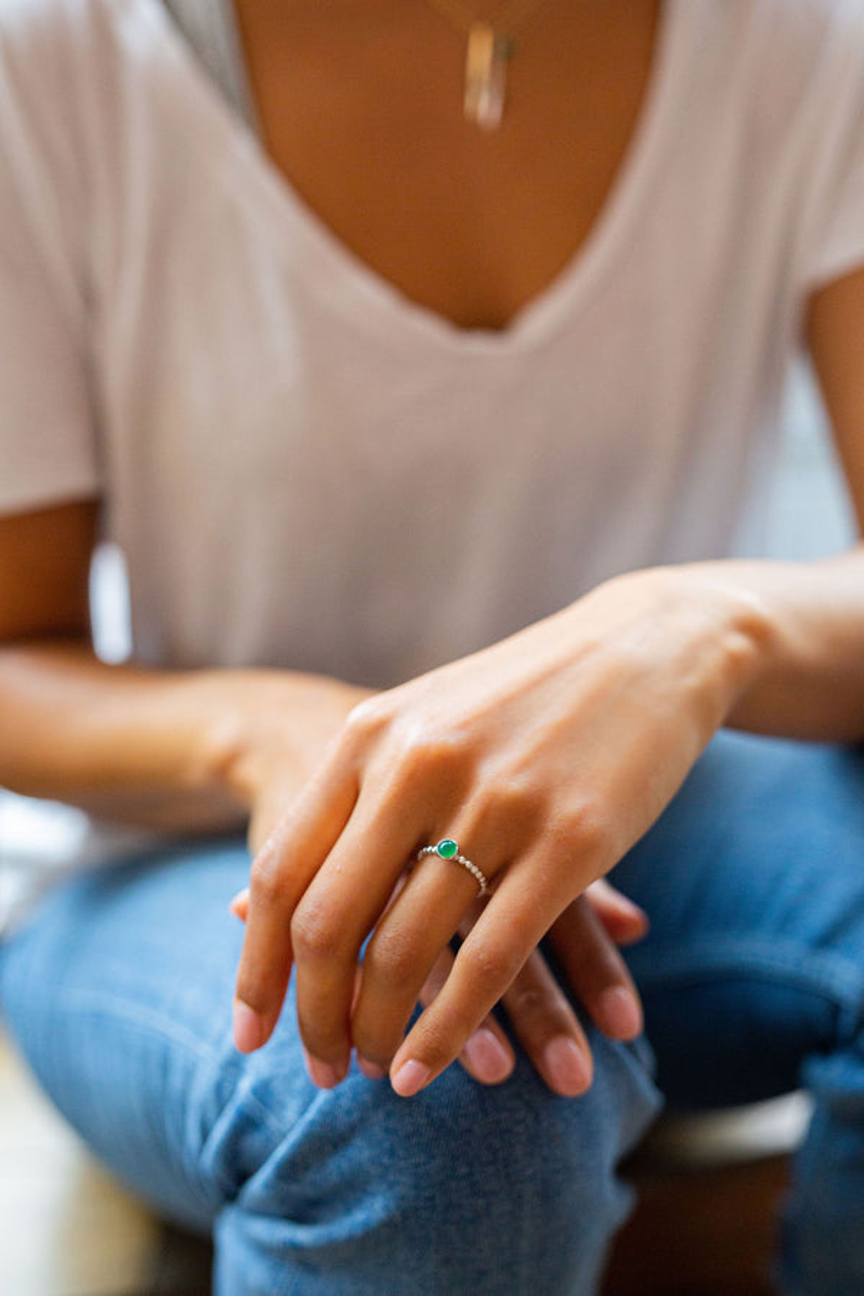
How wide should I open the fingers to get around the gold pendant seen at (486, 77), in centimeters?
roughly 1 cm

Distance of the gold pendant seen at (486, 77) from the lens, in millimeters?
roughly 508 mm

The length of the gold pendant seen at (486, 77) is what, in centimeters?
roughly 3 cm

